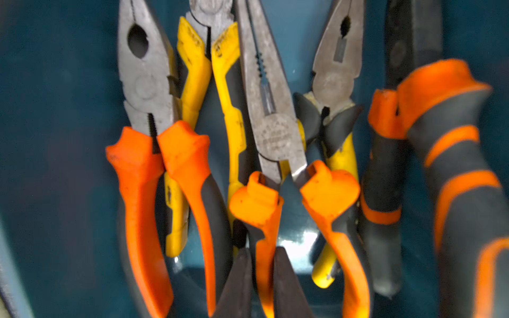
From fingertips to the dark teal storage box @ <62, 114>, what's the distance?
1: 10.5 cm
2: 5.6 cm
1
